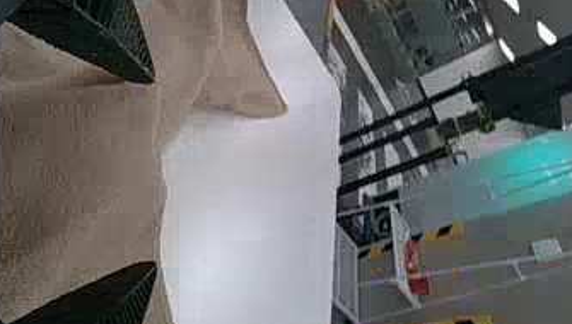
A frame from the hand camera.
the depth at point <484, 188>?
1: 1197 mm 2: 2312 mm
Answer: 2
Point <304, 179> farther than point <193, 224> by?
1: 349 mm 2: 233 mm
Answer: 2
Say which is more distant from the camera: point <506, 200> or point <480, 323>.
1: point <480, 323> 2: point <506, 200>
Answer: 2
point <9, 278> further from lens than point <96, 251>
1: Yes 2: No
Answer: 2
